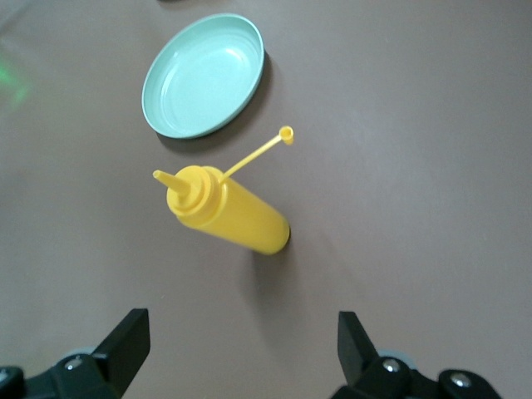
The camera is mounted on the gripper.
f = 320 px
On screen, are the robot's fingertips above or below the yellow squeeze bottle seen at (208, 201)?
below
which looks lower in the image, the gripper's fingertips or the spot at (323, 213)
the gripper's fingertips
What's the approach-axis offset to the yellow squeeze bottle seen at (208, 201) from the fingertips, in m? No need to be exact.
approximately 0.06 m
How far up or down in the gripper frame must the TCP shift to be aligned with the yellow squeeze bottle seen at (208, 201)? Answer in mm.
up: 53 mm
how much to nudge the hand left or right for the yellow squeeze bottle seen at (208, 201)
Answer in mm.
left: 28 mm
